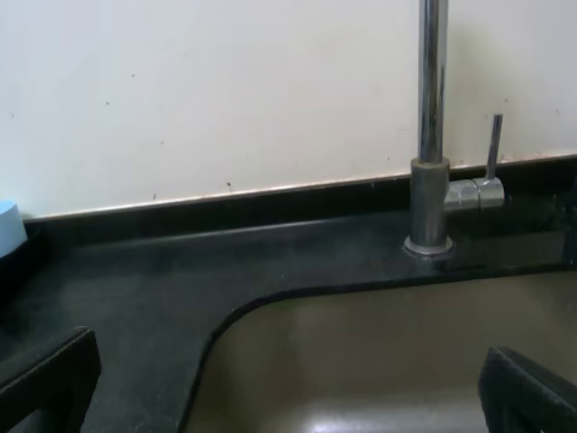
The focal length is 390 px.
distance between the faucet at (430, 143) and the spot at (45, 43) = 435 mm
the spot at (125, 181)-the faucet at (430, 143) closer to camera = the faucet at (430, 143)
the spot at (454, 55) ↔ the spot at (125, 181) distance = 426 mm
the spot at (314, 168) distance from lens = 496 mm
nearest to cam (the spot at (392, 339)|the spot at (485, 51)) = the spot at (392, 339)
